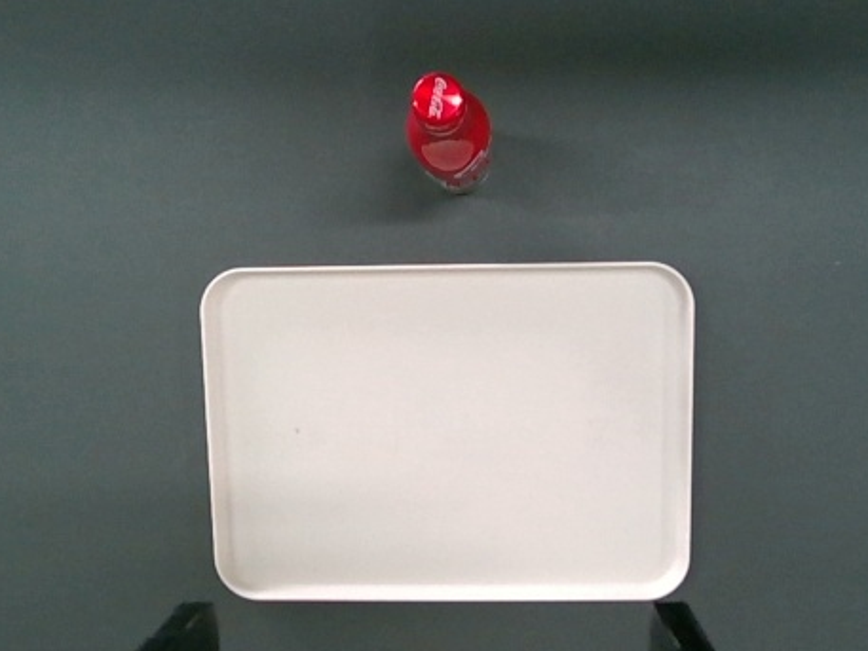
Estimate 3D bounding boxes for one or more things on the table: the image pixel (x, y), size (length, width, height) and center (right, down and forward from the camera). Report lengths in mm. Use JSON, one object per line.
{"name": "red bottle", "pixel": [449, 131], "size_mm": [54, 47, 143], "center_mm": [13, -117, 486]}

